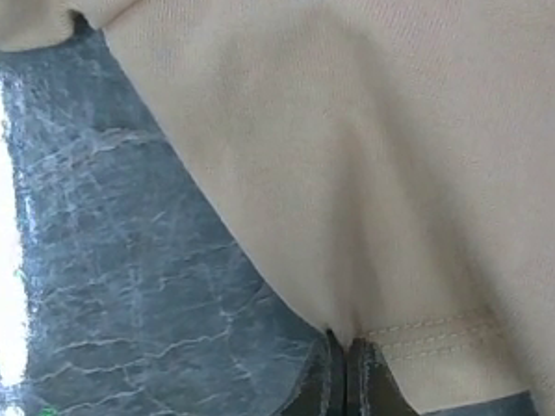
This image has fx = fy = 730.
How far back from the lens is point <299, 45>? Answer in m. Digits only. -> 0.139
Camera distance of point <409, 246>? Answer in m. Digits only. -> 0.147
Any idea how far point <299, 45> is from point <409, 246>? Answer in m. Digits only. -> 0.045
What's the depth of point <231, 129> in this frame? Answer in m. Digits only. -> 0.142
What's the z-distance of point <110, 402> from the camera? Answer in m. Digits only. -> 0.152
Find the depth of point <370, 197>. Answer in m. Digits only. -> 0.145
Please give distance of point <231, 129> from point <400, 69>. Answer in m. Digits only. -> 0.034
